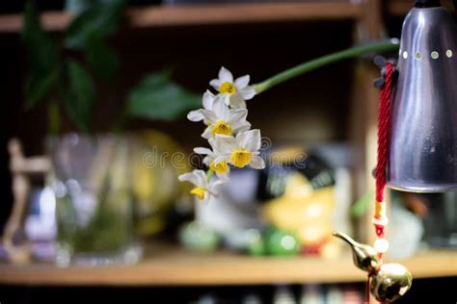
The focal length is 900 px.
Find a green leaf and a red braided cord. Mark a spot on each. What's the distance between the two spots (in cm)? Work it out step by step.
Green leaf: at (161, 98), depth ~ 106.5 cm
Red braided cord: at (384, 138), depth ~ 65.5 cm
Difference in the image plane ~ 19.9 cm
Depth difference = 106.5 - 65.5 = 41.0 cm
Total distance = sqrt(difference in the image plane**2 + depth difference**2) = sqrt(19.9**2 + 41.0**2) = 45.6 cm
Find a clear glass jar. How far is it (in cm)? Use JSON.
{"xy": [94, 199], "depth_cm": 110.8}
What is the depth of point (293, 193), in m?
1.12
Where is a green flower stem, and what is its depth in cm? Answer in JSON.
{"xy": [325, 63], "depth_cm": 67.8}
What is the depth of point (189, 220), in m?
1.24
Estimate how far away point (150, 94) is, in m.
1.07
